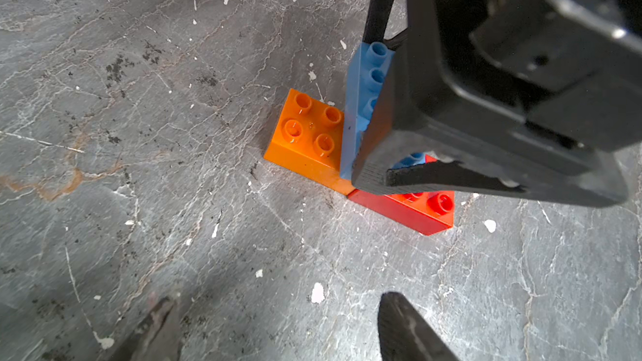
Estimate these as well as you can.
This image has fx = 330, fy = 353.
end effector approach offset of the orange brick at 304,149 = 7.2cm
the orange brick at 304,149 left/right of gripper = right
